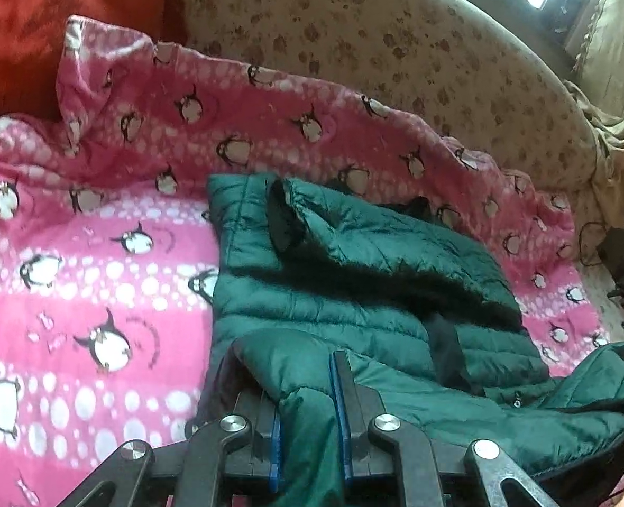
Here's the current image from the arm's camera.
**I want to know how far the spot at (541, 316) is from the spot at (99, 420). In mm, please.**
Roughly 758 mm.

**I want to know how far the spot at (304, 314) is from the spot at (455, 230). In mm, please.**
Roughly 404 mm.

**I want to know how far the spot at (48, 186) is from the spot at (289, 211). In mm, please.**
Roughly 297 mm.

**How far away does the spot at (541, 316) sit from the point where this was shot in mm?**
Roughly 568 mm.

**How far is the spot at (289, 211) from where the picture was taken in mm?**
Roughly 314 mm.

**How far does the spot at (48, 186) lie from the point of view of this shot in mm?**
Roughly 293 mm.

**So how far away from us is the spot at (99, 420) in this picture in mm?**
Roughly 168 mm.

